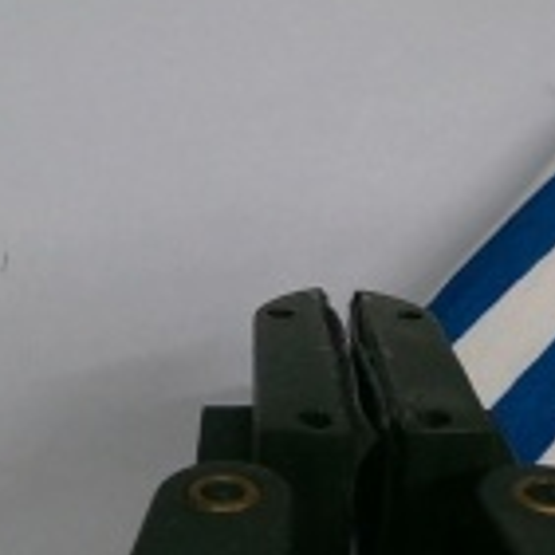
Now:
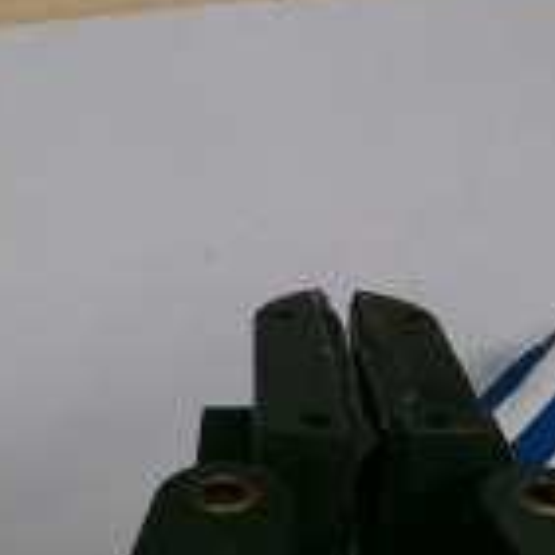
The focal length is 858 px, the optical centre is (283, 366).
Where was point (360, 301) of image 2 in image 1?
on the gripper
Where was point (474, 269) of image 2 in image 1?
out of view
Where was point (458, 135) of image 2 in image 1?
out of view
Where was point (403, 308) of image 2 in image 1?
on the gripper
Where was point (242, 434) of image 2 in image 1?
on the gripper
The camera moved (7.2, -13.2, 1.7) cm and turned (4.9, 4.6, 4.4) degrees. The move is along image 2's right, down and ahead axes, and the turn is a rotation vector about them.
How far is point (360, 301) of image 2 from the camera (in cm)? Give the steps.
Same point in image 1: it moves with the camera, so can't triangulate
Depth ≈ 12.0 cm
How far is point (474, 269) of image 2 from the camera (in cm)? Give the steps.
Same point in image 1: out of view, so can't triangulate
Depth ≈ 26.9 cm
